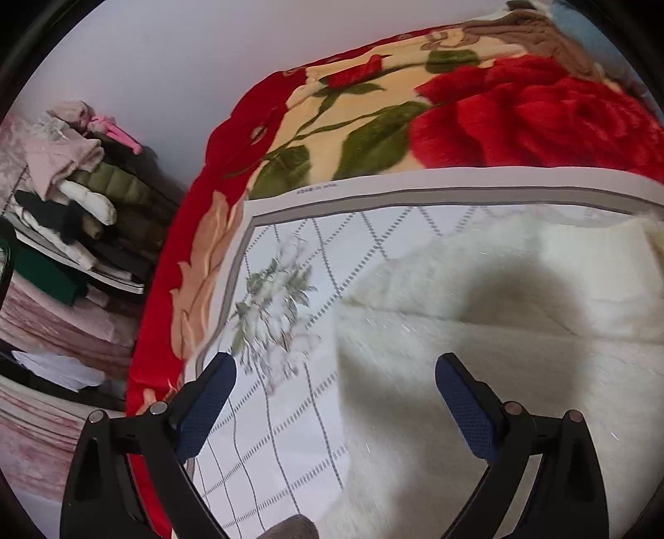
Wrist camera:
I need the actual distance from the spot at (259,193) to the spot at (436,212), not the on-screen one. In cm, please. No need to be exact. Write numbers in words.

Twenty-seven centimetres.

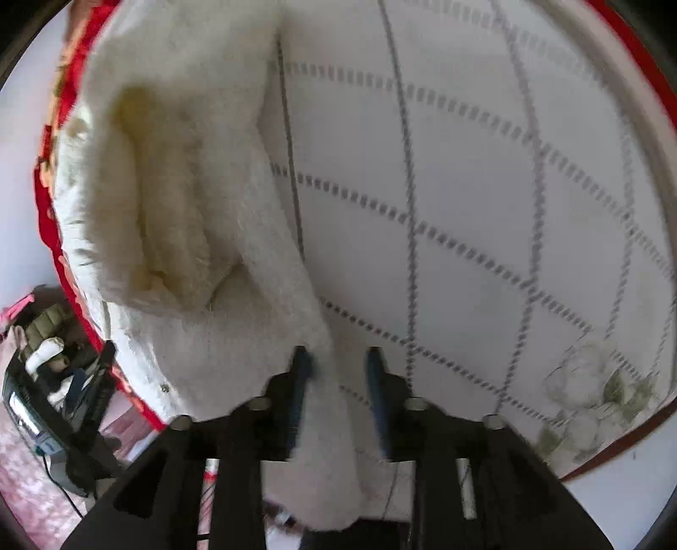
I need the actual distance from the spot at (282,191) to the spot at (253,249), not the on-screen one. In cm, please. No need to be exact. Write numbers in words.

Three centimetres.

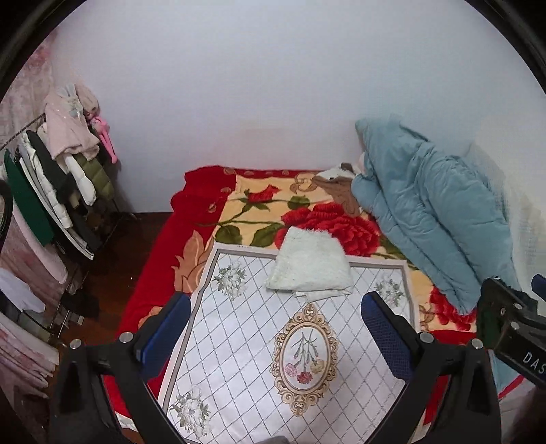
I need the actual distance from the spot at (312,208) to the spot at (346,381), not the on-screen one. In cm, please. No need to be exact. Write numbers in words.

Seventy-six centimetres.

